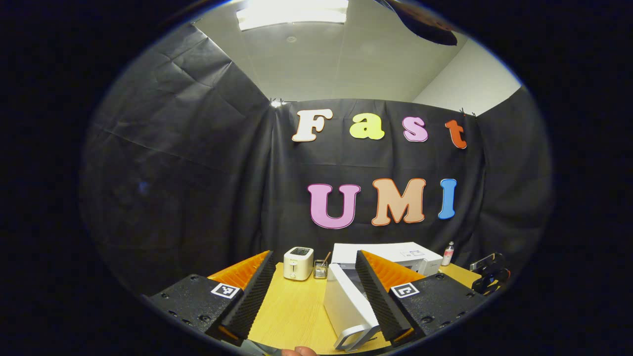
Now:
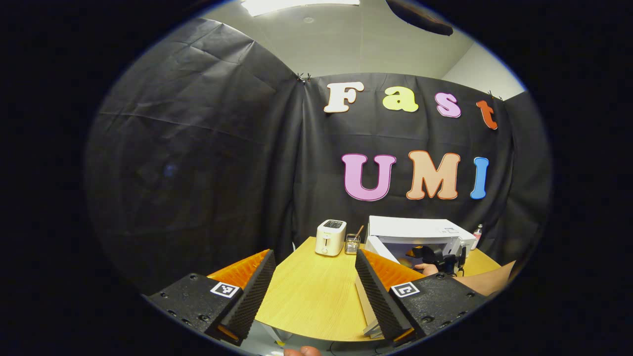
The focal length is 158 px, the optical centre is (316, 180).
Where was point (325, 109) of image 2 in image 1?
[293, 137]
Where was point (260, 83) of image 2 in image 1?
[231, 109]
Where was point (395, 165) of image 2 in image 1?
[360, 194]
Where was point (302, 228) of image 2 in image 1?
hidden
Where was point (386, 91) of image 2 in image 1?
[354, 118]
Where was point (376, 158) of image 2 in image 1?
[341, 188]
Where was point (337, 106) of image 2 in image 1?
[305, 135]
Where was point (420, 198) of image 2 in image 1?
[385, 224]
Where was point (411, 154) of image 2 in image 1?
[375, 182]
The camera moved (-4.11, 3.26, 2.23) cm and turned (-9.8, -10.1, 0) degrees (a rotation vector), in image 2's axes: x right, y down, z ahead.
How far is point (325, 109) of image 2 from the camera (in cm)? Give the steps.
Same point in image 1: (293, 137)
Lens distortion: too large to triangulate
Estimated depth ≈ 101.1 cm
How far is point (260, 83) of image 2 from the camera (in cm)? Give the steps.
Same point in image 1: (231, 109)
Lens distortion: too large to triangulate
Estimated depth ≈ 64.7 cm
